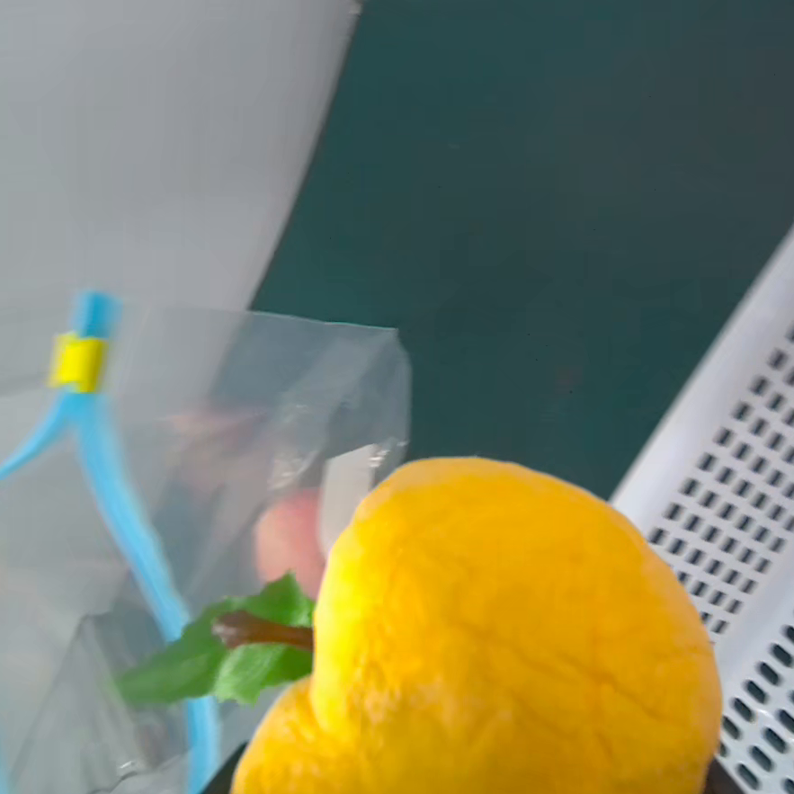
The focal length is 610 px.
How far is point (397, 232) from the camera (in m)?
0.518
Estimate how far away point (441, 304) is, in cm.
46.2
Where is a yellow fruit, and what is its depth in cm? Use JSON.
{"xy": [467, 790], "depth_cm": 6.9}
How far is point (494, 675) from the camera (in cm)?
7.1
